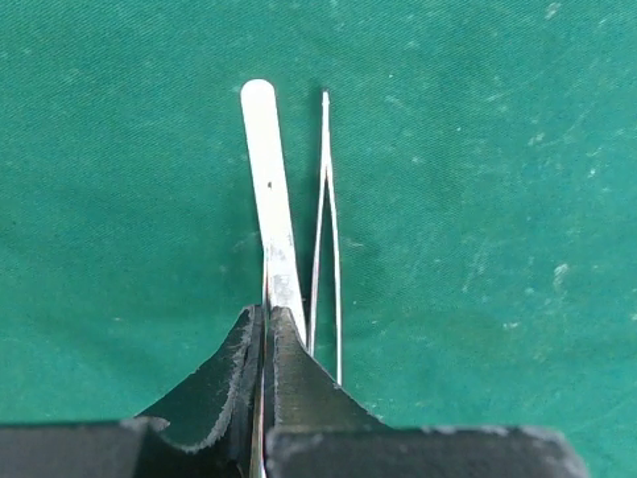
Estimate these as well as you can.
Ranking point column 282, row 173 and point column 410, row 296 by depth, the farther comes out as point column 410, row 296.
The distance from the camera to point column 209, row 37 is 0.143 m.
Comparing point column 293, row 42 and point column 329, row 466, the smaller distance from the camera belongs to point column 329, row 466.
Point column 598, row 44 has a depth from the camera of 0.155 m.
